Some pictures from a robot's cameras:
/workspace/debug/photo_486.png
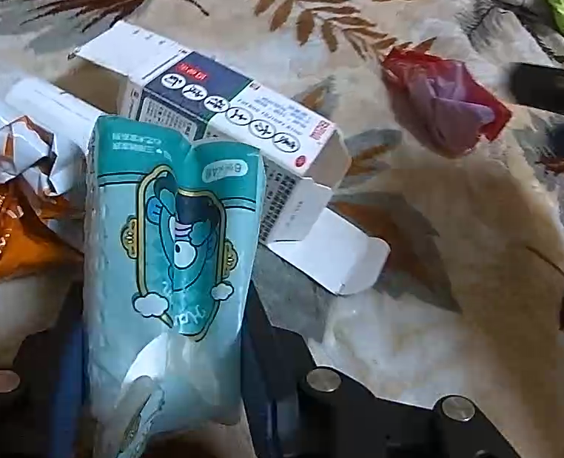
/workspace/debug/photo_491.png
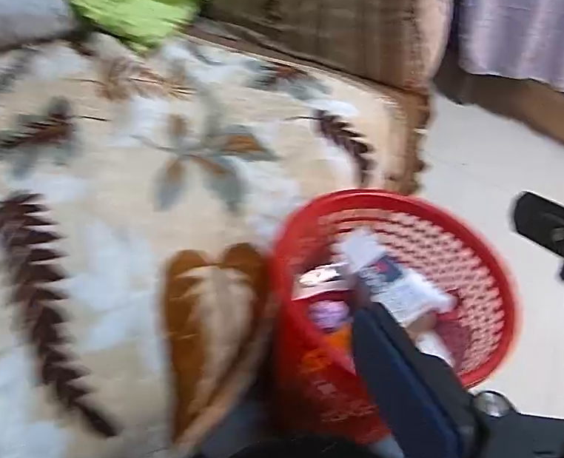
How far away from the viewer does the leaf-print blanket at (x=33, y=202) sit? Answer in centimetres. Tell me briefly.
The leaf-print blanket at (x=33, y=202) lies at roughly 34.0 centimetres from the camera.
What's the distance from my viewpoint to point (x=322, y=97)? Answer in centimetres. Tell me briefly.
The depth of point (x=322, y=97) is 58.2 centimetres.
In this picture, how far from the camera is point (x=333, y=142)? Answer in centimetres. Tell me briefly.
Measured from the camera, point (x=333, y=142) is 50.8 centimetres away.
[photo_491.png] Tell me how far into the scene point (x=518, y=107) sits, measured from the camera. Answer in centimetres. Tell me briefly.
The estimated depth of point (x=518, y=107) from the camera is 192.5 centimetres.
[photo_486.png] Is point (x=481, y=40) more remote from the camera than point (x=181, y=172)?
yes
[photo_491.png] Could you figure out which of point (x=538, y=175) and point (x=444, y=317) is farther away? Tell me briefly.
Given point (x=538, y=175) and point (x=444, y=317), the farther one from the lens is point (x=538, y=175).
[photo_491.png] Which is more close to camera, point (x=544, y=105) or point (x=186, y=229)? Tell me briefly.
Out of point (x=544, y=105) and point (x=186, y=229), closest to the camera is point (x=186, y=229).
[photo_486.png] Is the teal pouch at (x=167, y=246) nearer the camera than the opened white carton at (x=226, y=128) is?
yes
